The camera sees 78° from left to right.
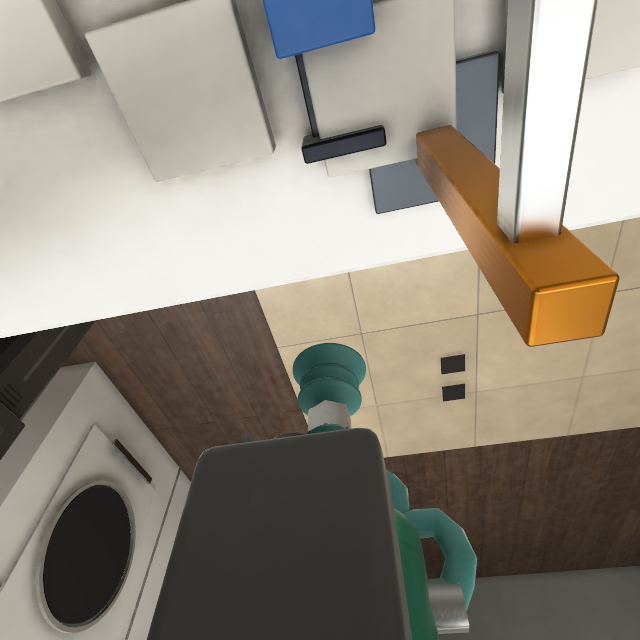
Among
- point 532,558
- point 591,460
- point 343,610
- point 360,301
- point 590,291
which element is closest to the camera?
point 343,610

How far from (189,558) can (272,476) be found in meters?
0.01

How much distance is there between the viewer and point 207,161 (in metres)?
0.28

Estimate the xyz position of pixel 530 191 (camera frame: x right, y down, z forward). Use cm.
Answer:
(6.6, -4.0, 12.4)

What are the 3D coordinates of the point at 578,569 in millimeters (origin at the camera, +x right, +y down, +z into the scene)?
(1982, 1913, 3035)

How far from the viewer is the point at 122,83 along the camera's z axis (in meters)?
0.25

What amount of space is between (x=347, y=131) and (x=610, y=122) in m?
0.19

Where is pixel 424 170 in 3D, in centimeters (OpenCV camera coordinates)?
(6.7, -9.6, 25.4)

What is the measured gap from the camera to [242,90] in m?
0.25

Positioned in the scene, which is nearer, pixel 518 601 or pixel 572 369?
pixel 572 369

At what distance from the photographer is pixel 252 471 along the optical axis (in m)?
0.06

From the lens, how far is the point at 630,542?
274.5 centimetres

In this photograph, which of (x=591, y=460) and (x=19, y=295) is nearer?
(x=19, y=295)

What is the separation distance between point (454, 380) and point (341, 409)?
1.74 meters

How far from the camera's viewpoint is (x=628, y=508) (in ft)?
8.06

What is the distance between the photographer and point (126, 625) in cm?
163.0

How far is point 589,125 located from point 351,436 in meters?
0.32

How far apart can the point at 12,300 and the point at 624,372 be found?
6.855 feet

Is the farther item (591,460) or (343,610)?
(591,460)

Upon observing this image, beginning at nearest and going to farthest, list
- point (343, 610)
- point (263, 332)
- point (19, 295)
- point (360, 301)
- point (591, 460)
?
point (343, 610), point (19, 295), point (360, 301), point (263, 332), point (591, 460)

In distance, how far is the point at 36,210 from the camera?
32.1 centimetres

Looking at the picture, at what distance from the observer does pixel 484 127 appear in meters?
0.27

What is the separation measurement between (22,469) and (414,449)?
1.66 m
